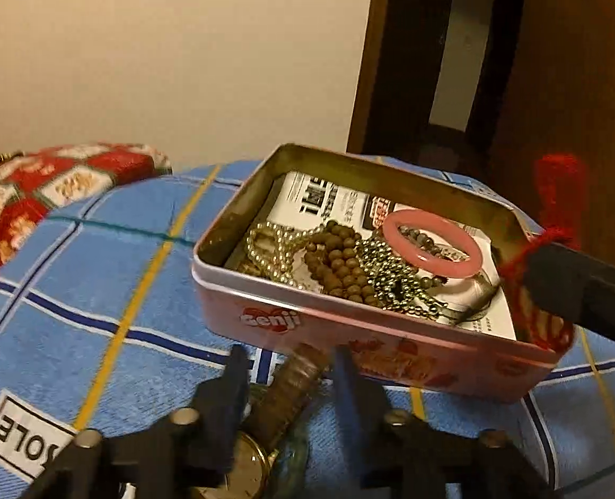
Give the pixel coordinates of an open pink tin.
(337, 330)
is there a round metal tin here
No.
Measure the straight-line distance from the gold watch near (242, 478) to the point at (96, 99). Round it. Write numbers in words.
One hundred forty-five centimetres.
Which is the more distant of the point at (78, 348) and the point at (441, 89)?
The point at (441, 89).
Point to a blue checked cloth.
(72, 303)
